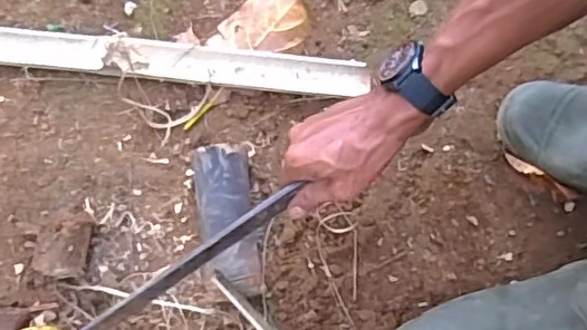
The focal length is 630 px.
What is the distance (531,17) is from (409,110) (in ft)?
0.337

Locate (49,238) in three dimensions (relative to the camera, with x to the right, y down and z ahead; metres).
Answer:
(-0.218, 0.065, 0.568)

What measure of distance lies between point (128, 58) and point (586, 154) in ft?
1.448

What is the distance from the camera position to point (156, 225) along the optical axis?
0.603 m

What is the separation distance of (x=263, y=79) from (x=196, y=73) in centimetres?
6.8

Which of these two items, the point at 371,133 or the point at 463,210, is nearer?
the point at 371,133

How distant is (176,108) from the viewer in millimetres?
627

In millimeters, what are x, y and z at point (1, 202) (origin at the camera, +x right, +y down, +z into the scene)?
(-286, 37, 624)

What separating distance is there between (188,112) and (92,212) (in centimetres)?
13.3

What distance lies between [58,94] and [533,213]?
48.6 cm

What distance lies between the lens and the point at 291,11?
643mm

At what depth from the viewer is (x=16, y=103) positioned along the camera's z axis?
25.53 inches

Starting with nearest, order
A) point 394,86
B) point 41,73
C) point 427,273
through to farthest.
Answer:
point 394,86, point 427,273, point 41,73

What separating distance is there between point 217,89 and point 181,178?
0.096 m

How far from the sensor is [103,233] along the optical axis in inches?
23.89

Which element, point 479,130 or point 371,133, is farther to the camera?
point 479,130

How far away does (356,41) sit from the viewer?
65.1cm

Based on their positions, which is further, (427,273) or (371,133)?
(427,273)

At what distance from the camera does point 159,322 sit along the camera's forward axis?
0.578m

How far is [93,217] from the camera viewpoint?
608 millimetres

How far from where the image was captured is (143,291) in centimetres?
49.9

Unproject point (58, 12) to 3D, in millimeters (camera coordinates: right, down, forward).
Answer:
(-245, -159, 659)

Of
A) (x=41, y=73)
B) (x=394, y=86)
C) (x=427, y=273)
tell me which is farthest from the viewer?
(x=41, y=73)
